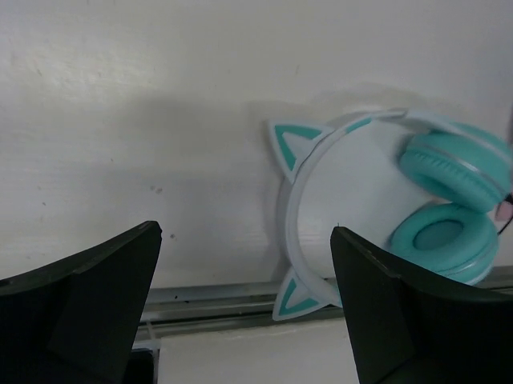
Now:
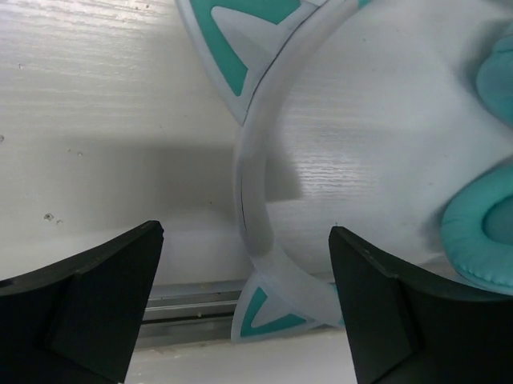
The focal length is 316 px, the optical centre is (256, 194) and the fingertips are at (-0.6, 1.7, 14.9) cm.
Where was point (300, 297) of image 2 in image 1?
[314, 285]
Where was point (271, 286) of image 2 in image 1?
[300, 277]
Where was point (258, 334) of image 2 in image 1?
[289, 313]
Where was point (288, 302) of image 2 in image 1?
[309, 288]
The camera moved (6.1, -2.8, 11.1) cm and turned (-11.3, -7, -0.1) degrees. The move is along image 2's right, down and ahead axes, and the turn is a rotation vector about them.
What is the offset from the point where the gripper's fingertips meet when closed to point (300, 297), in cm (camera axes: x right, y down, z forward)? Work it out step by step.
In image 1: (314, 285)
Lens distortion: small
With the camera's turn undone = (314, 285) rotated by (11.3, 7, 0.1) degrees = (352, 222)
Shift in y = 222 - 297 = -75 px
Pixels from centre = 222 - 194 = 28 px
Depth = (focal length * move down - pixels from centre * move ahead) / shift = (316 * (-2.8) - 28 * 11.1) / (-75) = (-884.8 - 310.8) / (-75) = -1195.6 / (-75) = 15.9 cm
Right of the camera = (x - centre x) * depth / focal length = (300 - 256) * 15.9 / 316 = 2.2 cm
Down from the camera = (y - centre y) * depth / focal length = (297 - 194) * 15.9 / 316 = 5.2 cm
Offset = (right, down, depth) - fingertips = (2.2, 5.2, 15.9) - (-0.6, 1.7, 14.9) = (2.8, 3.5, 1.0) cm
Between the fingers? no
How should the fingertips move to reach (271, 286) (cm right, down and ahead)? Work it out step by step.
In image 1: (300, 277)
Lens distortion: small
With the camera's turn undone = (300, 277) rotated by (11.3, 7, 0.1) degrees = (338, 214)
Shift in y = 214 - 286 = -72 px
Pixels from centre = 214 - 194 = 20 px
Depth = (focal length * move down - pixels from centre * move ahead) / shift = (316 * (-2.8) - 20 * 11.1) / (-72) = (-884.8 - 222) / (-72) = -1106.8 / (-72) = 15.4 cm
Right of the camera = (x - centre x) * depth / focal length = (271 - 256) * 15.4 / 316 = 0.7 cm
Down from the camera = (y - centre y) * depth / focal length = (286 - 194) * 15.4 / 316 = 4.5 cm
Offset = (right, down, depth) - fingertips = (0.7, 4.5, 15.4) - (-0.6, 1.7, 14.9) = (1.3, 2.8, 0.5) cm
Between the fingers? no
